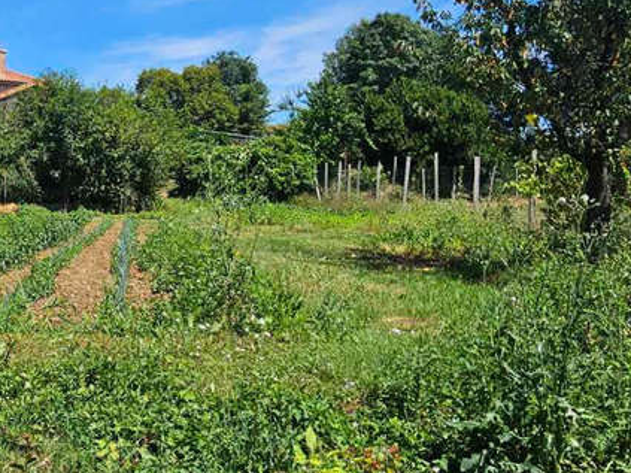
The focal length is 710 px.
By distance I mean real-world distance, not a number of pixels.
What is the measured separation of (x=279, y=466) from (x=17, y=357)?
9.39ft

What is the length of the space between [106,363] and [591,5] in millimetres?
7870

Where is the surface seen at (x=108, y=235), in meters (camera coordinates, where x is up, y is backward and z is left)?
(0.01, -17.88, 5.34)

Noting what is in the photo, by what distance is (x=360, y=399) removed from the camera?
4856mm

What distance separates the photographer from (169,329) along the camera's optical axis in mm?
6803

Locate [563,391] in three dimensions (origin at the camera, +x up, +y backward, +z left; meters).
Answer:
(-0.69, -3.72, -1.02)

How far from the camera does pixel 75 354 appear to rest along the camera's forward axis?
5555 mm

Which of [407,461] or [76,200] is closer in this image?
[407,461]

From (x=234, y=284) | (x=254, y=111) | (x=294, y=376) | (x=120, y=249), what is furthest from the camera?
(x=254, y=111)

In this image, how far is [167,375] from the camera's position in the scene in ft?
15.5

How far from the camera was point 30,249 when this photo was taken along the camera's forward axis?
1242 centimetres

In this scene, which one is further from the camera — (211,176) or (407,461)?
(211,176)

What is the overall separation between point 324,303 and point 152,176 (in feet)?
68.7

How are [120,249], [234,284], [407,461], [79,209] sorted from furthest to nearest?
[79,209], [120,249], [234,284], [407,461]

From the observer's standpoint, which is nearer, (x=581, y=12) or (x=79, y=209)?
(x=581, y=12)

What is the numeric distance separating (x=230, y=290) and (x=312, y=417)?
364 cm

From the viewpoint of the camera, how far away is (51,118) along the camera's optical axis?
25974 mm

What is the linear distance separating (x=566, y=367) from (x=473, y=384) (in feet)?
1.35

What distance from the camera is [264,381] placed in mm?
4764

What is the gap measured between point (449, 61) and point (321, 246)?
204 inches

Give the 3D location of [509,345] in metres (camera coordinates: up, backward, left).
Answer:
(-0.53, -4.00, -0.87)

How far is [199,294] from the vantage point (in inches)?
297

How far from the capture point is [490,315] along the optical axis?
4.90 meters
